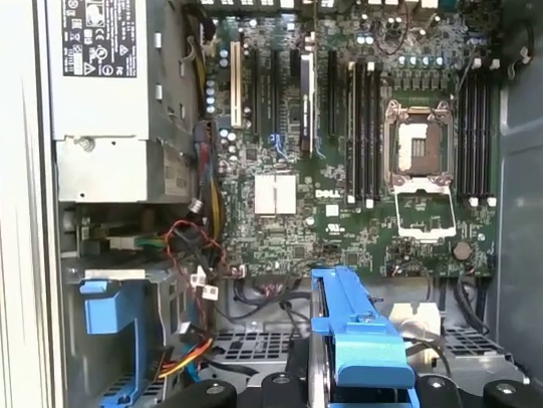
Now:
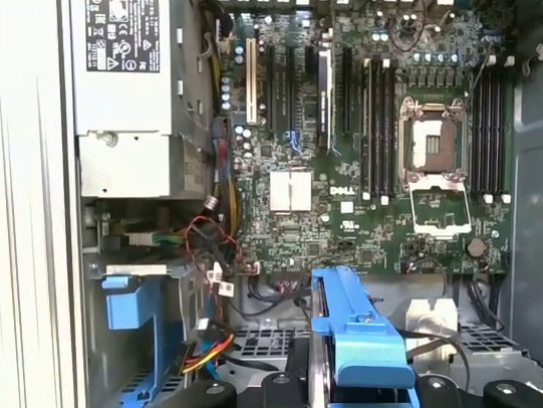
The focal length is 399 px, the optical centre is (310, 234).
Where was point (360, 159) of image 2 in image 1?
[346, 162]
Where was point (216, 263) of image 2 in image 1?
[199, 267]
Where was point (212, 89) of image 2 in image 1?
[196, 93]
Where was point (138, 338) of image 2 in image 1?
[119, 342]
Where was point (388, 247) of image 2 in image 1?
[374, 250]
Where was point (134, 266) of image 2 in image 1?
[113, 271]
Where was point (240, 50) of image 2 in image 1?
[225, 54]
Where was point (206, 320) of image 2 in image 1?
[187, 324]
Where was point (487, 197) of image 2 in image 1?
[472, 200]
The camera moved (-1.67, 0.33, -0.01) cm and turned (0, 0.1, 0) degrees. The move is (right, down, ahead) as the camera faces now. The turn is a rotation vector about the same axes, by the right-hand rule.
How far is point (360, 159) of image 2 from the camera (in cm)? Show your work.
In image 1: (346, 162)
Lens distortion: small
Corrected for the turn = (346, 162) rotated by (0, -0.1, 0) degrees = (345, 162)
Shift in x = 345 - 360 = -15 px
Pixels from centre = 345 - 310 = 35 px
Depth = (focal length · move right - pixels from centre · move ahead) / shift = (399 · (-1.67) - 35 · (-0.01)) / (-15) = (-666.33 - (-0.35)) / (-15) = -665.98 / (-15) = 44.4 cm
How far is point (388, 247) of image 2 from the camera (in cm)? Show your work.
In image 1: (374, 250)
Lens distortion: small
Corrected for the turn = (374, 250) rotated by (0, -0.1, 0) degrees = (373, 250)
Shift in x = 373 - 388 = -15 px
Pixels from centre = 373 - 310 = 63 px
Depth = (focal length · move right - pixels from centre · move ahead) / shift = (399 · (-1.67) - 63 · (-0.01)) / (-15) = (-666.33 - (-0.63)) / (-15) = -665.7 / (-15) = 44.4 cm
